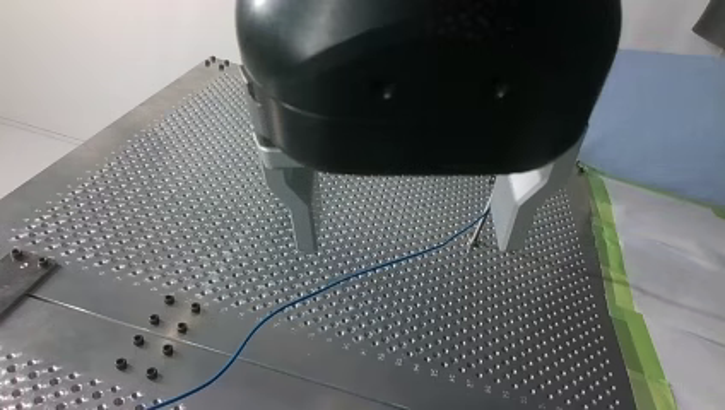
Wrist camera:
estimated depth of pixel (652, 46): 1.532 meters
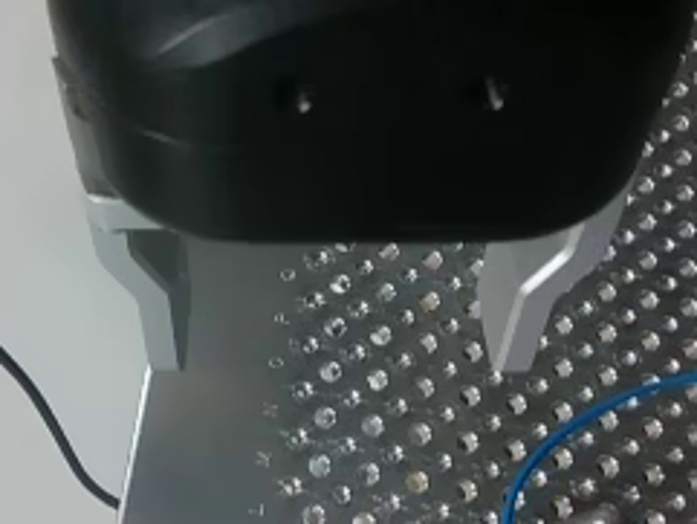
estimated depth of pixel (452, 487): 0.355 meters
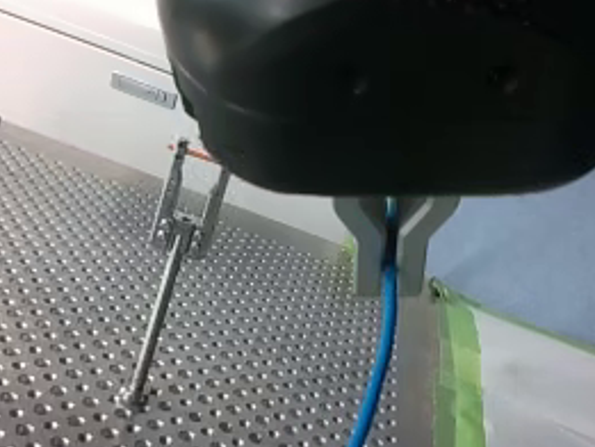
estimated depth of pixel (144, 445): 0.399 meters
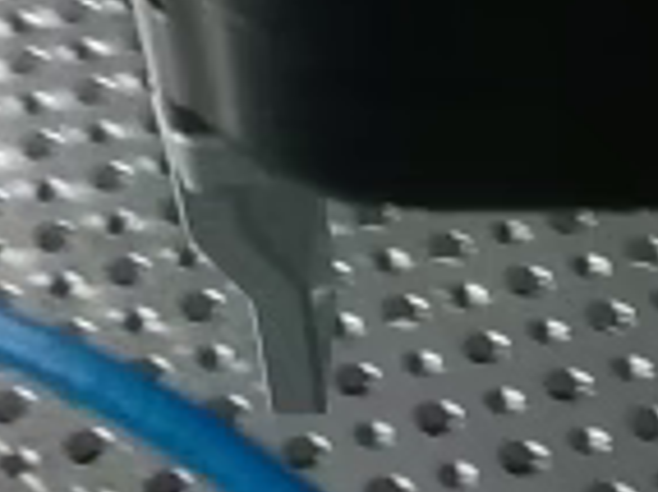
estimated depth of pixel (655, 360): 0.291 meters
